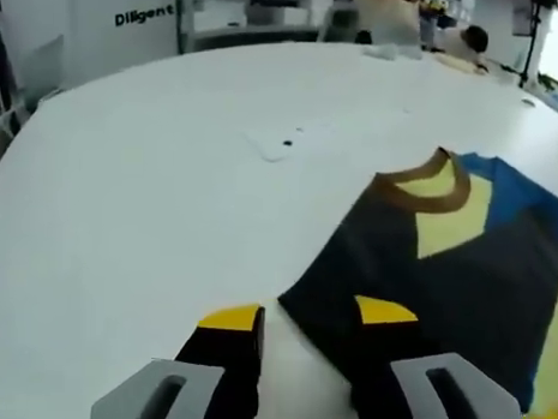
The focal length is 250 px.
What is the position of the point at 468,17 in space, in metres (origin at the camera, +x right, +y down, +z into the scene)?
(3.167, -3.192, 2.452)

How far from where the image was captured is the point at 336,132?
0.939 feet

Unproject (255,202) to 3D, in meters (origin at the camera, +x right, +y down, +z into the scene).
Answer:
(-0.019, -0.006, 0.204)

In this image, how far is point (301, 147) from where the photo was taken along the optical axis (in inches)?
10.29

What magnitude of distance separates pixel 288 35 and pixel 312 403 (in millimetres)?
2657

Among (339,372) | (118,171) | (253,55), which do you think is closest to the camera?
(339,372)

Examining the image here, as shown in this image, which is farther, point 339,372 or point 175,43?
point 175,43

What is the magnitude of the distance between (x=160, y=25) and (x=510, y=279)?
249.3 centimetres

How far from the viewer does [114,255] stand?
161 mm

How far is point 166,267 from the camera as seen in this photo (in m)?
0.159

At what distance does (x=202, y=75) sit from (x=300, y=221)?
0.425 meters

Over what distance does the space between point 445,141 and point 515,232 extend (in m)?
0.173

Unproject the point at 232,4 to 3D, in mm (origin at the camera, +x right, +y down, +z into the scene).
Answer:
(-417, -1601, 1516)

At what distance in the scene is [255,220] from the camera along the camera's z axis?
7.50 inches

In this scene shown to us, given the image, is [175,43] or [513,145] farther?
[175,43]

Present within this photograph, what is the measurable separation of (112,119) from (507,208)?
0.540 m

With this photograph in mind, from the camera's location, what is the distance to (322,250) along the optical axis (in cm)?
16.7

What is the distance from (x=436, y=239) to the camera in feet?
0.555

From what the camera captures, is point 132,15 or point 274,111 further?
point 132,15

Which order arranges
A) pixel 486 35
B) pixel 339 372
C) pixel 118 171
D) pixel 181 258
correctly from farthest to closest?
pixel 486 35, pixel 118 171, pixel 181 258, pixel 339 372

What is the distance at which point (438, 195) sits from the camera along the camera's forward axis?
20.3 cm

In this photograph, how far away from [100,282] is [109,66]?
7.587 ft

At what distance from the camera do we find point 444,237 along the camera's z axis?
0.171m
